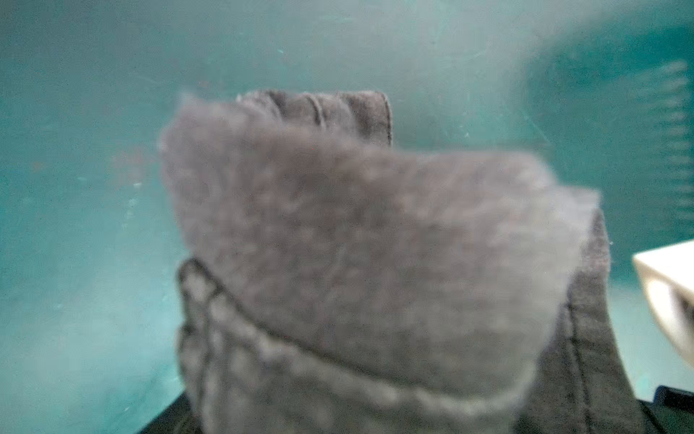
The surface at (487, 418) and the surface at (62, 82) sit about 0.180 metres from each other.
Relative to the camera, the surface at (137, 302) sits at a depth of 0.113 metres.
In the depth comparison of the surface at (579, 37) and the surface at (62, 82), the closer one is the surface at (62, 82).
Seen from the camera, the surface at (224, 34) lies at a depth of 0.104 metres.
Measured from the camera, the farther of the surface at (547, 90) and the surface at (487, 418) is the surface at (547, 90).
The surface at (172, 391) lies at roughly 0.122 metres from the camera.
